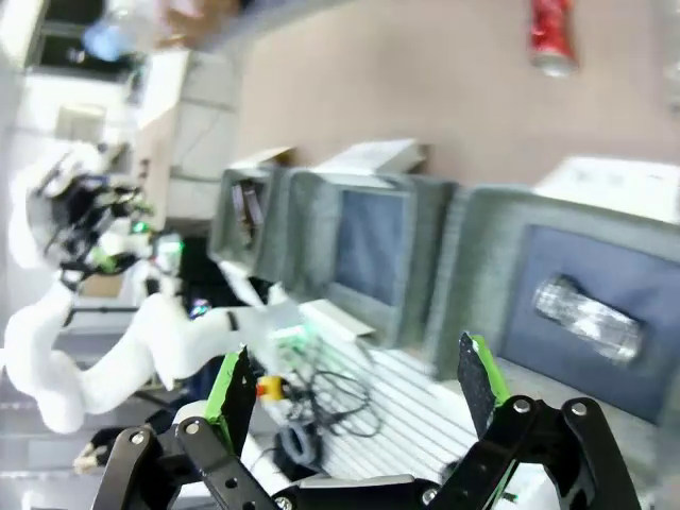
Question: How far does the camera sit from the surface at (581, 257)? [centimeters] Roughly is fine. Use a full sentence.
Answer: Measured from the camera, the surface at (581, 257) is 33 cm away.

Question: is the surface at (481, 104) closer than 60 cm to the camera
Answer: Yes

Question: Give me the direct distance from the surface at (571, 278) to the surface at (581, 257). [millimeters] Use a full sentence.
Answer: The direct distance between the surface at (571, 278) and the surface at (581, 257) works out to 24 mm.

